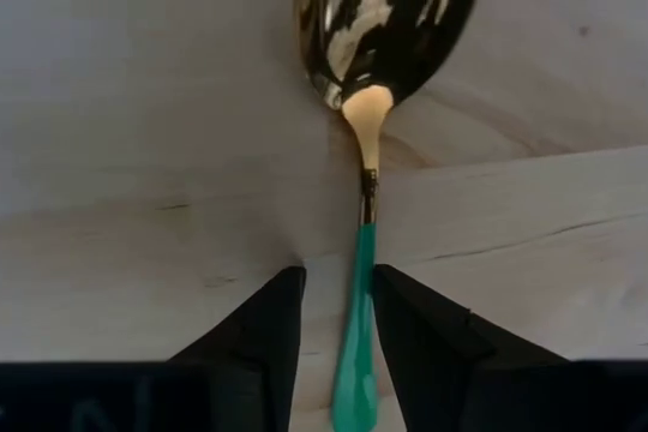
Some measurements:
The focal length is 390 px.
Q1. Compute the x-y correction (end-effector frame, no approach) needed to point the gripper at the green handle at [357, 330]. No need to be exact.
A1. 4 mm right; 7 mm down

